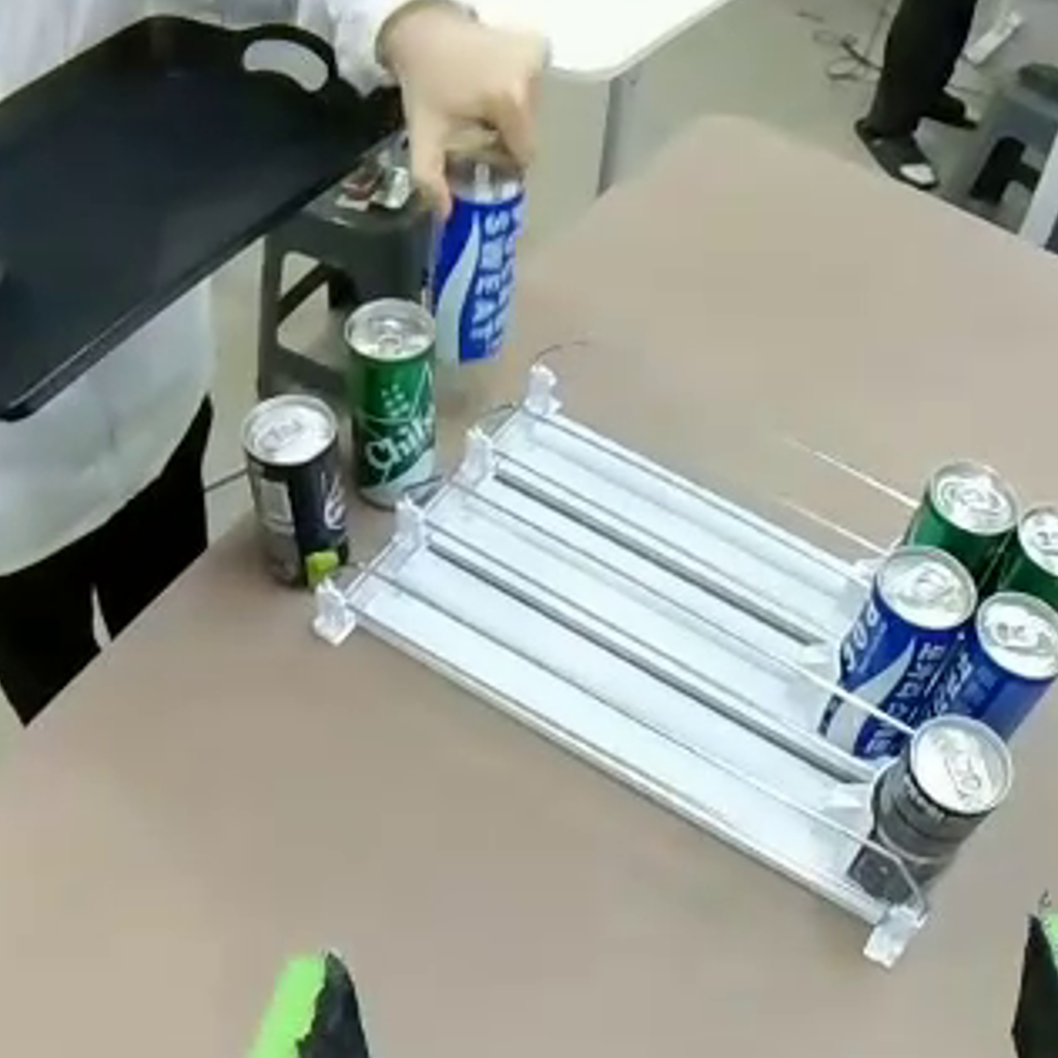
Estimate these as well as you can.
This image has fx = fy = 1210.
Question: Pulling the blue can at 905,637 to centre it in the picture: is the leading edge its left or right side?
Answer: left

Question: If the image were cropped to keep only x < width / 2, would the dark can at 949,778 be cut out?
Answer: yes

Question: To keep the blue can at 905,637 in the shot while discarding one half, right or left, which half goes?
Answer: left

